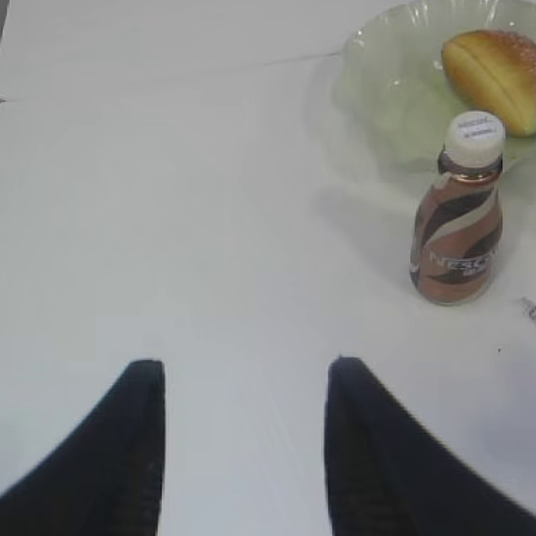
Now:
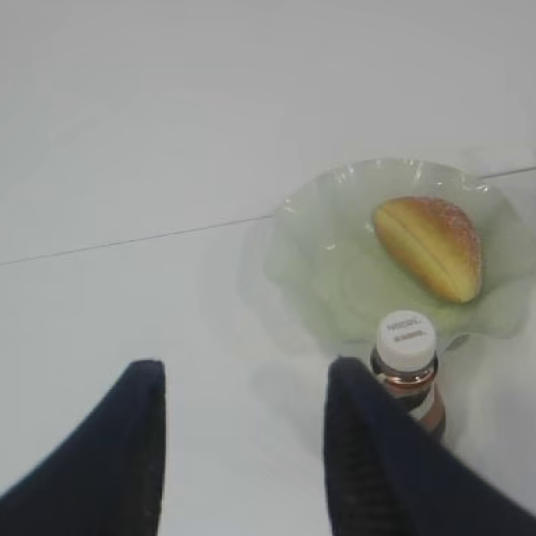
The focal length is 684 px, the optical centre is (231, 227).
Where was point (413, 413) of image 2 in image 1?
[473, 213]
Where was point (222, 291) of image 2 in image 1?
[288, 122]
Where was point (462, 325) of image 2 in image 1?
[524, 154]
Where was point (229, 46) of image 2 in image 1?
out of view
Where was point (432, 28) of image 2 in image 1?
out of view
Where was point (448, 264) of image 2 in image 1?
[516, 95]
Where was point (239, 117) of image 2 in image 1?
out of view
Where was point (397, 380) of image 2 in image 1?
[461, 177]
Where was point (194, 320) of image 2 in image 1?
[260, 147]
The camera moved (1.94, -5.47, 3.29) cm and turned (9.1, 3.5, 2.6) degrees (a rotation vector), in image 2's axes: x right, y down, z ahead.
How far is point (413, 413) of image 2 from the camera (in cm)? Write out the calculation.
In image 1: (473, 213)
Lens distortion: small
Without the rotation = (473, 213) rotated by (-9.1, -3.5, -2.6) degrees = (430, 311)
Disparity in y = 311 - 413 = -102 px
Pixels from centre = 311 - 227 = 84 px
Depth = (focal length · move down - pixels from centre · move ahead) / disparity = (684 · (-5.47) - 84 · 3.29) / (-102) = (-3741.48 - 276.36) / (-102) = -4017.84 / (-102) = 39.4 cm
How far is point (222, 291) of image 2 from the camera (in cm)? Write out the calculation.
In image 1: (288, 122)
Lens distortion: small
Without the rotation = (288, 122) rotated by (-9.1, -3.5, -2.6) degrees = (243, 230)
Disparity in y = 230 - 291 = -61 px
Pixels from centre = 230 - 227 = 3 px
Depth = (focal length · move down - pixels from centre · move ahead) / disparity = (684 · (-5.47) - 3 · 3.29) / (-61) = (-3741.48 - 9.87) / (-61) = -3751.35 / (-61) = 61.5 cm
